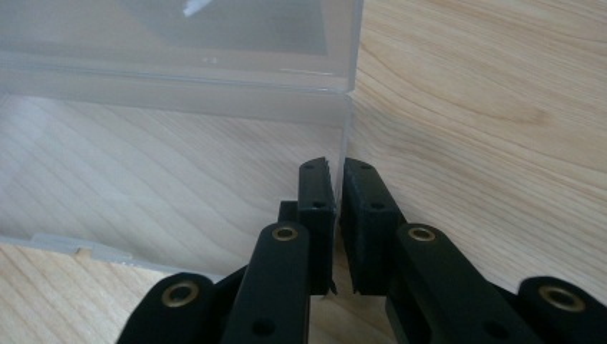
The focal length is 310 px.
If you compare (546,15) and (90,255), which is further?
(546,15)

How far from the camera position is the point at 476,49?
5.71 inches

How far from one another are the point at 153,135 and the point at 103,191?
31 mm

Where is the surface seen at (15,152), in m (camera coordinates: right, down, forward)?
(-0.117, -0.008, 0.125)

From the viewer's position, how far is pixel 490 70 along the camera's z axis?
139 millimetres

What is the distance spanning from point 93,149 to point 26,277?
5.3 cm

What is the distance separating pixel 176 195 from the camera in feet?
0.403

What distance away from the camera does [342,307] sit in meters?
0.102

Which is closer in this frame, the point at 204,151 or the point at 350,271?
the point at 350,271

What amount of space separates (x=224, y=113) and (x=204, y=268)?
60mm

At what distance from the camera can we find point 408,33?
0.152 metres

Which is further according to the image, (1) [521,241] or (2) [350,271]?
(1) [521,241]

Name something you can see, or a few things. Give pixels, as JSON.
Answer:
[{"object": "box", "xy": [178, 93]}]

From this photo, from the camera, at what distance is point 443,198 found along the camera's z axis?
0.378 feet

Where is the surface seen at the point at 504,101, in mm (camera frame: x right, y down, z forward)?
(86, -30, 132)

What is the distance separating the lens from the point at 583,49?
141 mm

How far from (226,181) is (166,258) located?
35 mm

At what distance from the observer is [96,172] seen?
13.0cm
